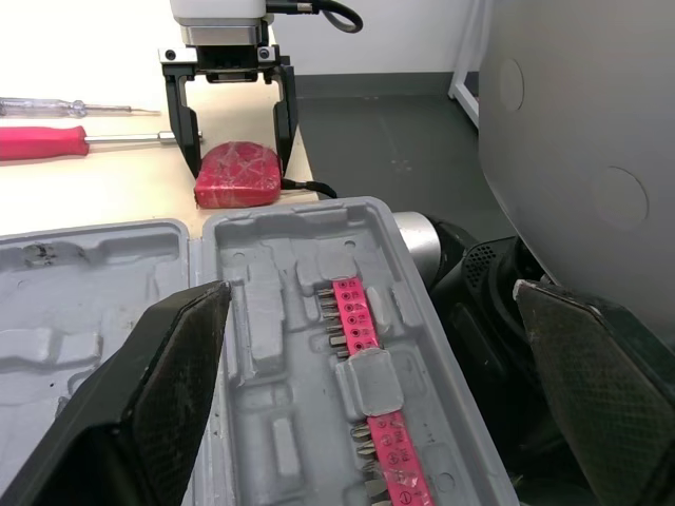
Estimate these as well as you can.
what is distance of pixel (76, 261) to the camera
0.244 m.
What is the depth value of pixel (484, 278)?
0.272 m.
Please give distance of pixel (566, 311) from pixel (76, 261).
0.260 m.
